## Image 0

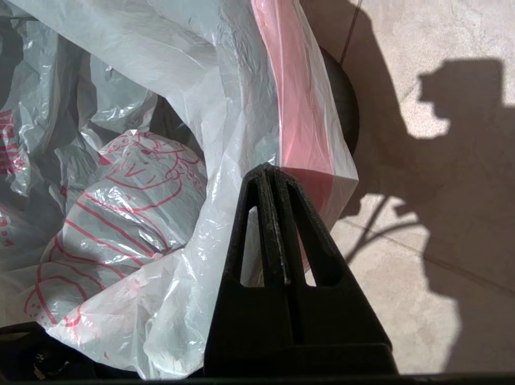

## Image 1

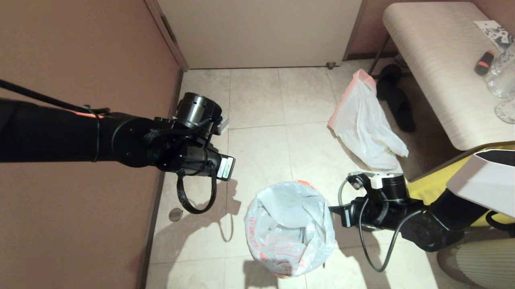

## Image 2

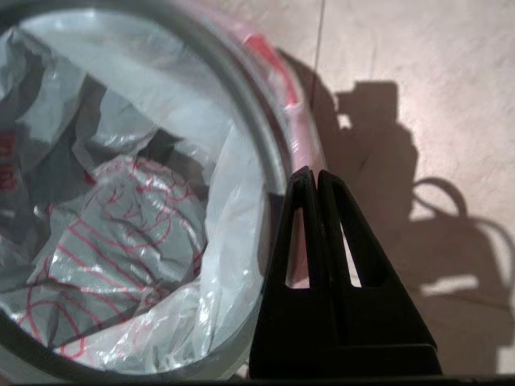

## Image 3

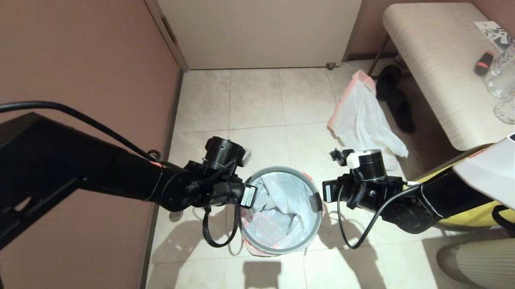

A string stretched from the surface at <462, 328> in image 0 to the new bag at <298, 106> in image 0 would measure 34.2 cm.
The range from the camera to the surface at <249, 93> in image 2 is 15.8 cm.
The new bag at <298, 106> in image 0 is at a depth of 13.4 cm.
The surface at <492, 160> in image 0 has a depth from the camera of 31.6 cm.
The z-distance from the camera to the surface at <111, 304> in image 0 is 18.6 cm.
